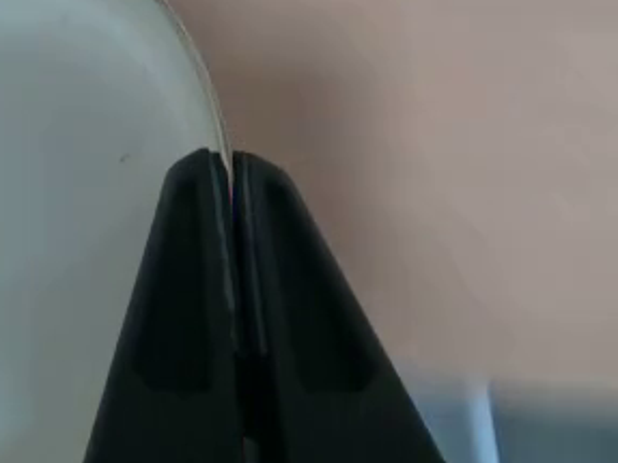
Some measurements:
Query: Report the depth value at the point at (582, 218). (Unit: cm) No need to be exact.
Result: 21 cm
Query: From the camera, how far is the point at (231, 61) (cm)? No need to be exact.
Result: 22 cm
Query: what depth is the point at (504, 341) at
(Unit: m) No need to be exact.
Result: 0.20 m
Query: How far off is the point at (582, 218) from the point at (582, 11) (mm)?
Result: 60 mm
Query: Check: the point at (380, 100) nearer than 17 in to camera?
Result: Yes
